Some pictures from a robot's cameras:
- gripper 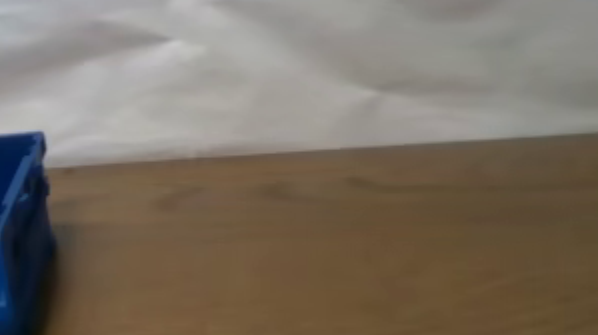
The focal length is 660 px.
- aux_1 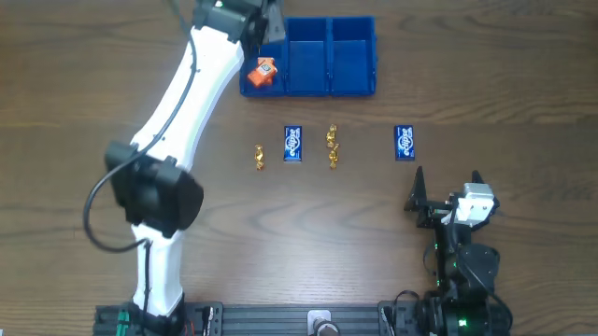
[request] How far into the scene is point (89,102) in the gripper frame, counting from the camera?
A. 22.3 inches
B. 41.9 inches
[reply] A
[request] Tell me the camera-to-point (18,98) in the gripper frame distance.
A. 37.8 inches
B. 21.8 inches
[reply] B
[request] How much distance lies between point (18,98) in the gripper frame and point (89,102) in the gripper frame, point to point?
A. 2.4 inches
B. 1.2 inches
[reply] A
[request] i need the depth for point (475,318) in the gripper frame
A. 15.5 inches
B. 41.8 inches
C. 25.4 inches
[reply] A
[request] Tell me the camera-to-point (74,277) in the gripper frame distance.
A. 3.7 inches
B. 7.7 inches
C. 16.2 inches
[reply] C
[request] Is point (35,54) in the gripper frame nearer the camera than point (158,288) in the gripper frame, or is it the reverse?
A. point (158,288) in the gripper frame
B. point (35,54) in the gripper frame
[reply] A
